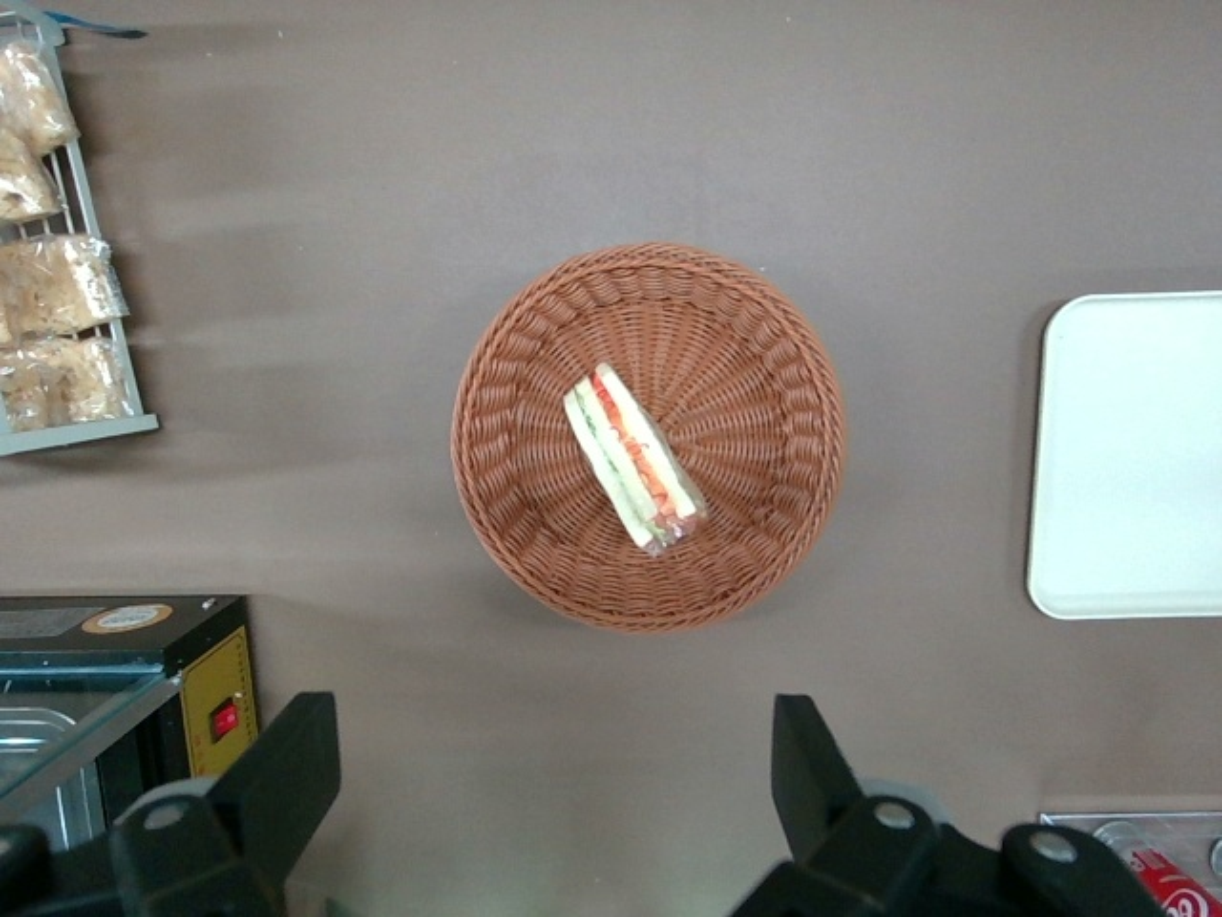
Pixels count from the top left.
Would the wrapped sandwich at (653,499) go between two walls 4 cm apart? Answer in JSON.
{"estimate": false}

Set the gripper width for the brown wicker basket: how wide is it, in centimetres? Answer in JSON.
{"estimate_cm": 29.2}

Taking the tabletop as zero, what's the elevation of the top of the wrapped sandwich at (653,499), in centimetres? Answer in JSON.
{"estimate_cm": 12.9}

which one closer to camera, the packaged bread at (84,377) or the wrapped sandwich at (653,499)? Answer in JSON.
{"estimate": "wrapped sandwich"}

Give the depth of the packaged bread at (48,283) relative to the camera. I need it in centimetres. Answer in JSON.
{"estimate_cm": 55.5}

